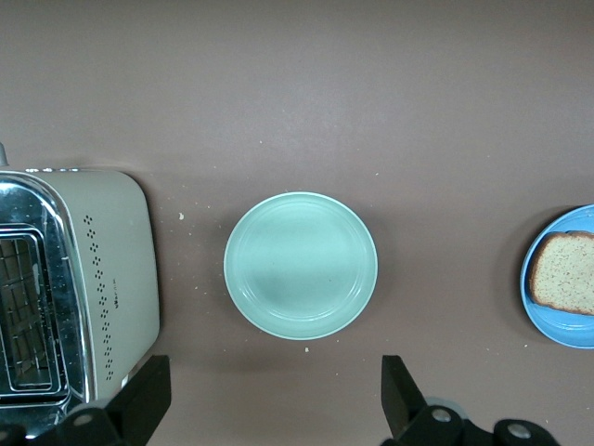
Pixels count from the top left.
Ignore everything else; how wide is the blue plate at pixel column 302, row 257? Answer in inches. Just the number. 8
From the camera's point of view, is the toaster or the bread farther away? bread
